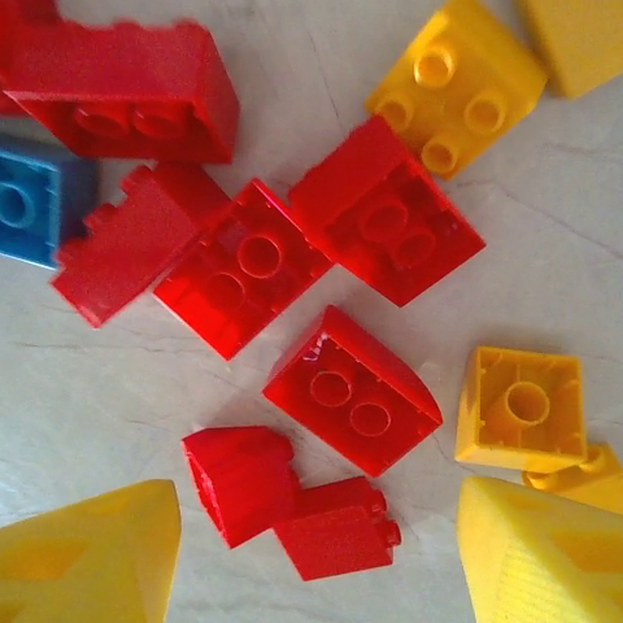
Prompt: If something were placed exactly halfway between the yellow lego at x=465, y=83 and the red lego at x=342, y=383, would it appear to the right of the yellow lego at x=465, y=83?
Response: no

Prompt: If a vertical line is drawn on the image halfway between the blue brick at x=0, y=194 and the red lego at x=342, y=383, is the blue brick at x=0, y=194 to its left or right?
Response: left

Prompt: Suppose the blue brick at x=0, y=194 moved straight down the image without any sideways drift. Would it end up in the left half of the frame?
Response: yes

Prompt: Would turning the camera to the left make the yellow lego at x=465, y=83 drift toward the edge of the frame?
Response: yes

